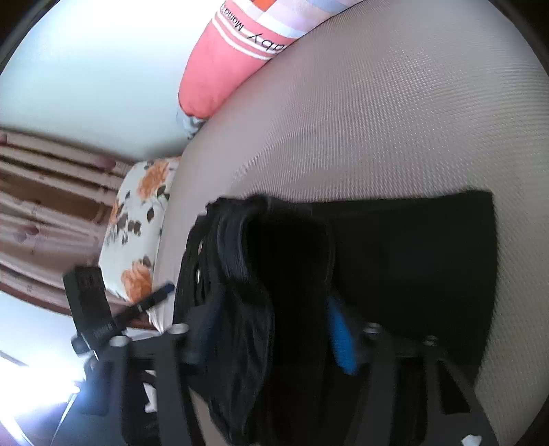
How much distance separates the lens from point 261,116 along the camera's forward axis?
0.26 m

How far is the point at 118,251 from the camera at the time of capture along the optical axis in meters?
0.67

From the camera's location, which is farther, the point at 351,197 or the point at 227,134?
the point at 227,134

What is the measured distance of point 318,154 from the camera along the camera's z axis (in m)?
0.17

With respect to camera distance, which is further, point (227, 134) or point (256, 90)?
point (227, 134)

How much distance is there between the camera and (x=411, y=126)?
0.340 ft

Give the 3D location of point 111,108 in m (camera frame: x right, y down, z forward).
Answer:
(-0.638, -0.491, 0.536)

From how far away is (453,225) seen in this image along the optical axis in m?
0.08

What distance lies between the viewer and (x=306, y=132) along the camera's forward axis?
184 mm

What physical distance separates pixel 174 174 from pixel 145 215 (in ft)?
0.62

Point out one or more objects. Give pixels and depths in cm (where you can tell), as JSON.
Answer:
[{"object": "pants", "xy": [268, 274]}, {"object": "floral pillow", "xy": [137, 223], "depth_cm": 67.9}]

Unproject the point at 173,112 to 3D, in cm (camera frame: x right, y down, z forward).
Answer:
(-36.1, -43.5, 61.4)

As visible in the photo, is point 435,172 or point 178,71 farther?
point 178,71

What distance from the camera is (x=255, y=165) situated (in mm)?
244

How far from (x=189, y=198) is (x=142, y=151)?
2.394 ft

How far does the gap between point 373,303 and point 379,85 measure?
0.535 ft

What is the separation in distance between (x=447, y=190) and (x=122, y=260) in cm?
88.8

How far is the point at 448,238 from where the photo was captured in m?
0.08
